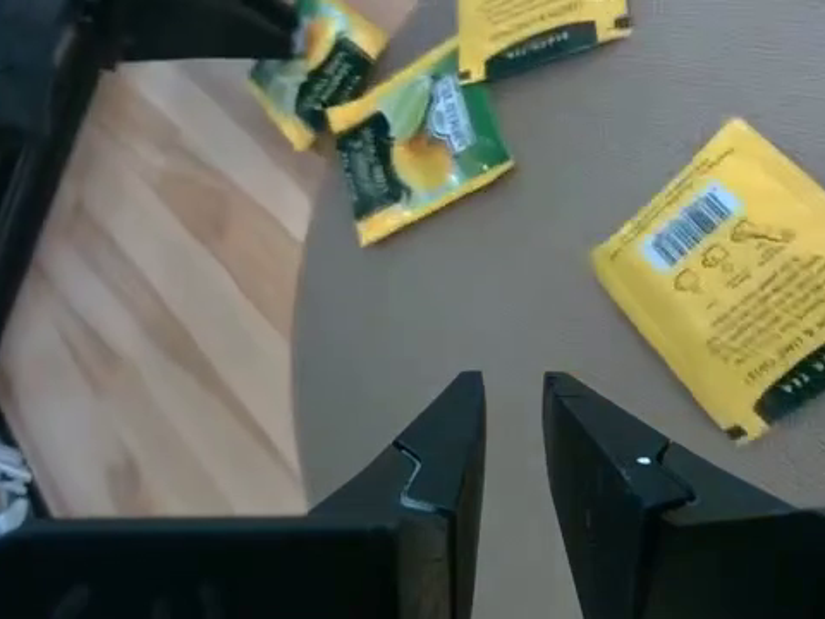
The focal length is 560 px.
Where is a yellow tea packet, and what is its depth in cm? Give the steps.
Position in the image: (516, 33)
Opposite edges: (459, 41), (604, 41)
Apparent size = 604 - 459 = 145 px
Actual size ≈ 5.6 cm
Distance = focal length · actual size / apparent size = 560 · 5.6 / 145 = 21.6 cm
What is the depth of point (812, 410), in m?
0.16
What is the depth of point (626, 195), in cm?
18.9
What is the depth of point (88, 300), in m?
0.37
